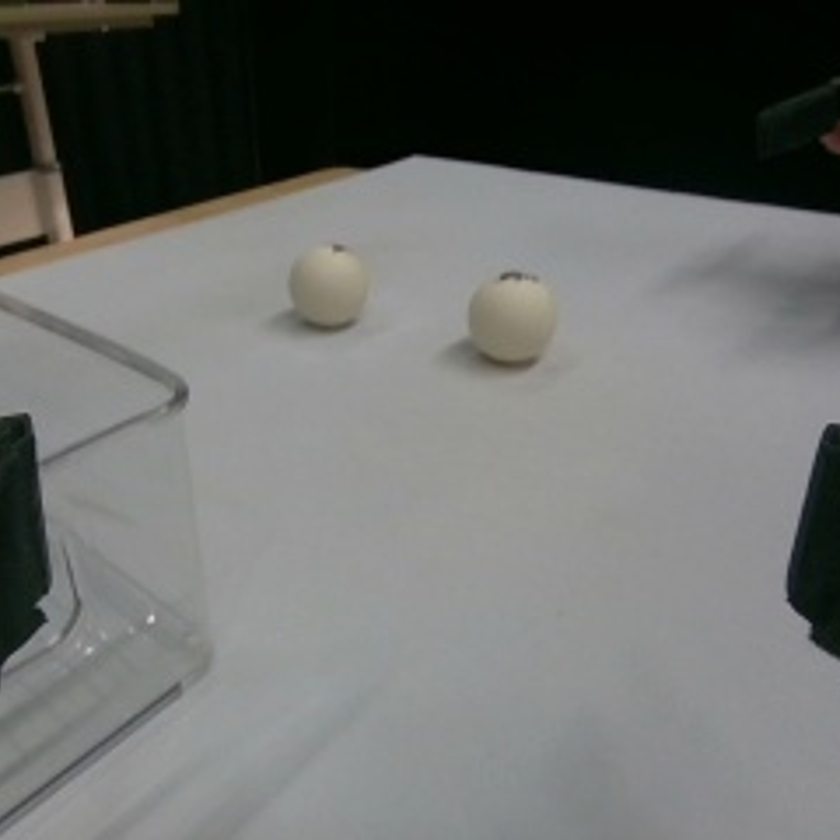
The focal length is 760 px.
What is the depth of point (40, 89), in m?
1.536
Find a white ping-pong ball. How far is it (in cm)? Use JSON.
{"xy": [512, 306], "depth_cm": 32.8}
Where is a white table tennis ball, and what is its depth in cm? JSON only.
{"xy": [327, 271], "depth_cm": 36.7}
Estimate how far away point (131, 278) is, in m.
0.452
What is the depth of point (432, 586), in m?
0.222
